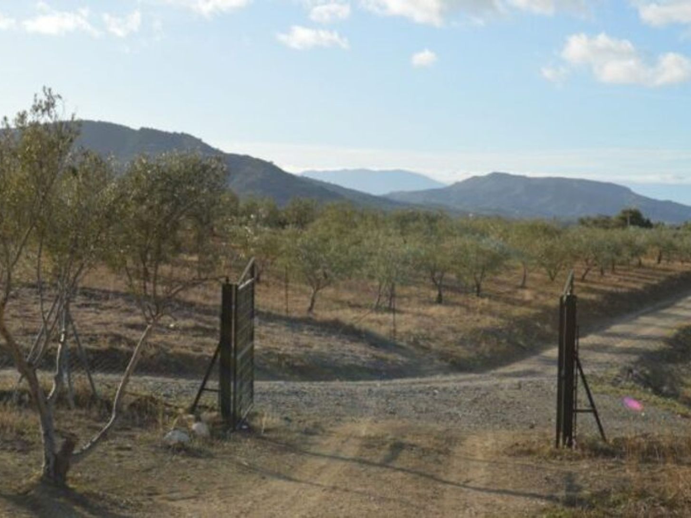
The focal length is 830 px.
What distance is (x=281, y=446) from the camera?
1216 centimetres

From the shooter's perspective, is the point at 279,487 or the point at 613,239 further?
the point at 613,239

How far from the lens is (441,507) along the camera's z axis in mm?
9511

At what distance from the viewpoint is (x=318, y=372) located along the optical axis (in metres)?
22.0

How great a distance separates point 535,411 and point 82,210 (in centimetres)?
1142

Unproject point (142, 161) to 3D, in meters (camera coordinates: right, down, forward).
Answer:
(-3.53, -1.69, 14.61)

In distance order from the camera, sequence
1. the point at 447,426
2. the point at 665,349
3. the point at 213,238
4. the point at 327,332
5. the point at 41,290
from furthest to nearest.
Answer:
1. the point at 665,349
2. the point at 327,332
3. the point at 213,238
4. the point at 447,426
5. the point at 41,290

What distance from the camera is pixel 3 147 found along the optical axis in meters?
8.60

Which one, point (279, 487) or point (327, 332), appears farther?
point (327, 332)

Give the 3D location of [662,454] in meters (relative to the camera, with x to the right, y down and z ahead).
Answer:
(4.47, 2.76, 11.66)

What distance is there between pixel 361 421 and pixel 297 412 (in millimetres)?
1260

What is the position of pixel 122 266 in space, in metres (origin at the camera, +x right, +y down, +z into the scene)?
(-4.78, 0.16, 18.08)

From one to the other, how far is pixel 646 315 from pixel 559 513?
38308 mm

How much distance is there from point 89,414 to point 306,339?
1318 centimetres

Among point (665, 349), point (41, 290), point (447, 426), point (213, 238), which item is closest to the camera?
point (41, 290)

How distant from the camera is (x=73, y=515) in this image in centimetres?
845

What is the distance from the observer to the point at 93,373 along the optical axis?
18179 millimetres

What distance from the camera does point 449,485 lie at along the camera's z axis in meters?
10.4

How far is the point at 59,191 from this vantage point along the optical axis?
9.20m

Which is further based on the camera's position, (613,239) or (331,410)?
(613,239)

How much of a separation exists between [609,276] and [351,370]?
41.1 m

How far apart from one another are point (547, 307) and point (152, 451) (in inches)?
1247

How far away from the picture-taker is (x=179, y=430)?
465 inches
